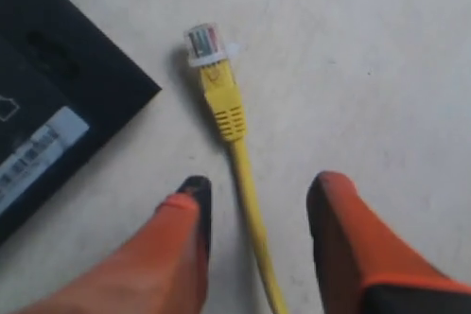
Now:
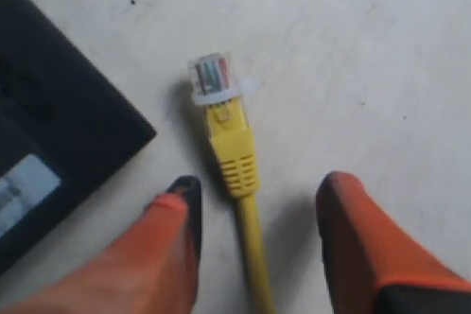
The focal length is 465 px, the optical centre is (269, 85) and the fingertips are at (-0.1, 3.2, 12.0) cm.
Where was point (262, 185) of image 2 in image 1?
[250, 131]
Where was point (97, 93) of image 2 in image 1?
[112, 57]
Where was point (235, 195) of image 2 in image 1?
[228, 139]
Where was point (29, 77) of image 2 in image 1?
[59, 46]
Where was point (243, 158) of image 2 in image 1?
[233, 109]
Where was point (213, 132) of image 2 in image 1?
[206, 89]
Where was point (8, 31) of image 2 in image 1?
[39, 10]
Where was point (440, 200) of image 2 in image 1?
[400, 143]
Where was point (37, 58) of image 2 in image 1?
[63, 31]
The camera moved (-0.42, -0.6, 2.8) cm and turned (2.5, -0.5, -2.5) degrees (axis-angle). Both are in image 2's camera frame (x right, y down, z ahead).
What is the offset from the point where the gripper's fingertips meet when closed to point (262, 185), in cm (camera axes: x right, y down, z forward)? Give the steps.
Same point in image 1: (250, 131)
Lens distortion: small
Corrected for the turn = (250, 131) rotated by (-2.5, 0.5, 2.5) degrees = (252, 151)
Parallax in y = 151 - 185 = -34 px
Pixels from centre = 151 - 85 = 66 px
Depth = (focal length * move down - pixels from centre * move ahead) / parallax = (465 * (-0.6) - 66 * 2.8) / (-34) = (-279 - 184.8) / (-34) = -463.8 / (-34) = 13.6 cm
Right of the camera = (x - centre x) * depth / focal length = (262 - 269) * 13.6 / 465 = -0.2 cm
Down from the camera = (y - centre y) * depth / focal length = (185 - 85) * 13.6 / 465 = 2.9 cm
From the fingertips = (right, down, depth) - fingertips = (-0.2, 2.9, 13.6) - (-0.1, 3.2, 12.0) = (-0.1, -0.3, 1.6) cm
Between the fingers? no
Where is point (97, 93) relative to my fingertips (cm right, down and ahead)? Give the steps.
Same point in image 1: (112, 57)
Lens distortion: small
Corrected for the turn = (112, 57) rotated by (-2.5, 0.5, 2.5) degrees = (118, 71)
Parallax in y = 71 - 93 = -22 px
Pixels from centre = 71 - 85 = -14 px
Depth = (focal length * move down - pixels from centre * move ahead) / parallax = (465 * (-0.6) - (-14) * 2.8) / (-22) = (-279 - (-39.2)) / (-22) = -239.8 / (-22) = 10.9 cm
Right of the camera = (x - centre x) * depth / focal length = (97 - 269) * 10.9 / 465 = -4.0 cm
Down from the camera = (y - centre y) * depth / focal length = (93 - 85) * 10.9 / 465 = 0.2 cm
From the fingertips = (right, down, depth) - fingertips = (-4.0, 0.2, 10.9) - (-0.1, 3.2, 12.0) = (-3.9, -3.0, -1.1) cm
Between the fingers? no
